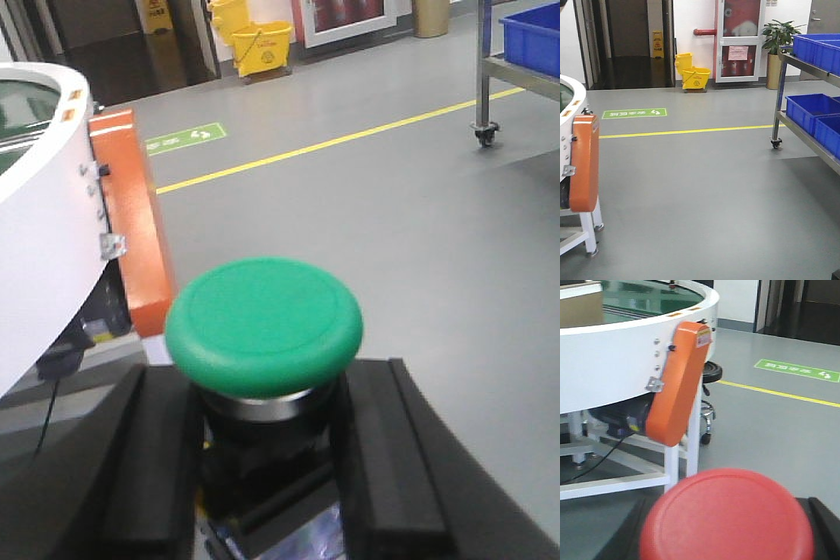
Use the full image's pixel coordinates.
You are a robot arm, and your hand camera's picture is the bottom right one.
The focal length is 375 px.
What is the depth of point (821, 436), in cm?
230.6
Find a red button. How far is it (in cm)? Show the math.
Position in the image: (728, 552)
Edges: (640, 543), (813, 543)
Size in pixels = 813 - 640 = 173 px
Actual size ≈ 3.7 cm
Distance = focal length * actual size / size in pixels = 375 * 3.7 / 173 = 8.0 cm
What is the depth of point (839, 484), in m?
1.881
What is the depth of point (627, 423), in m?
1.336
